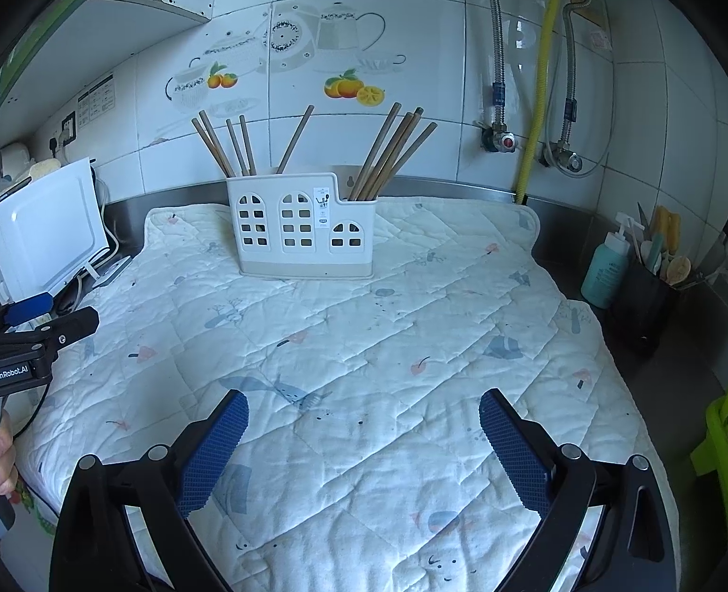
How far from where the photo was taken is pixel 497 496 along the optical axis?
14.8 cm

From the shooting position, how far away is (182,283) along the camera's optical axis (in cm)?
37.0

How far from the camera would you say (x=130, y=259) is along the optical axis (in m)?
0.433

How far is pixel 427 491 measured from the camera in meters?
0.158

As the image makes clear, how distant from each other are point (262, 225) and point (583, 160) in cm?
58.8

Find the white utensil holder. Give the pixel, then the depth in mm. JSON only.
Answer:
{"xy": [306, 236], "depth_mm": 356}

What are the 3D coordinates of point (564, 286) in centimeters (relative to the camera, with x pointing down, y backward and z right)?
(-2.2, -41.6, 34.7)

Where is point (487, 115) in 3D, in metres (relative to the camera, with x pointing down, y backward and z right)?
(-0.313, -0.395, 0.210)

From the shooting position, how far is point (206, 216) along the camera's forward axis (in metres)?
0.484

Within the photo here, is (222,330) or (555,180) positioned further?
(555,180)

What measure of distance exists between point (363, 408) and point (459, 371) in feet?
0.320

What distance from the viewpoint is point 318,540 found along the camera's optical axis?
0.419 feet

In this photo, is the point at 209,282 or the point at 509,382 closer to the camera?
the point at 509,382

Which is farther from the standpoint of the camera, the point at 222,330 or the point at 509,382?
the point at 222,330

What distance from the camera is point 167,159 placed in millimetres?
454

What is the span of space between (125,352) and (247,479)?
0.222 meters

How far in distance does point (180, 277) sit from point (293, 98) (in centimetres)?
34.9

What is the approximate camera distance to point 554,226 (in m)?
0.462
